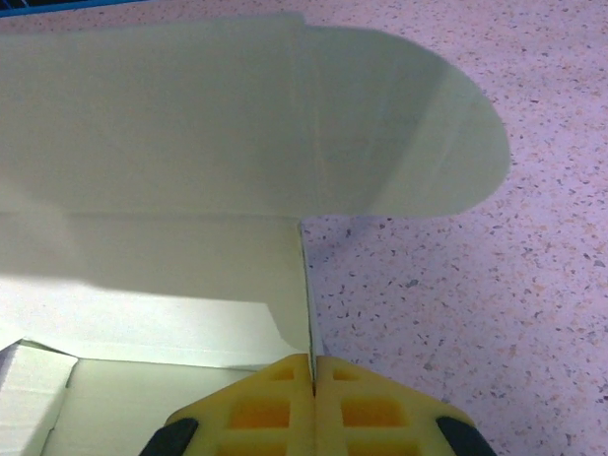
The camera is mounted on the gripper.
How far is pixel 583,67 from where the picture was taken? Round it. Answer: approx. 27cm
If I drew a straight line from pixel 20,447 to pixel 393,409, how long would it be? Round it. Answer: approx. 20cm
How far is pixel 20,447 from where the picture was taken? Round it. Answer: approx. 18cm
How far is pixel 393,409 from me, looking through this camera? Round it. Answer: approx. 7cm
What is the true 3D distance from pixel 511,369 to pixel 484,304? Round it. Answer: approx. 3cm
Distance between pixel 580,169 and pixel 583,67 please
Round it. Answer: approx. 9cm
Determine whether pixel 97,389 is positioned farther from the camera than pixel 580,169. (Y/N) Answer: N
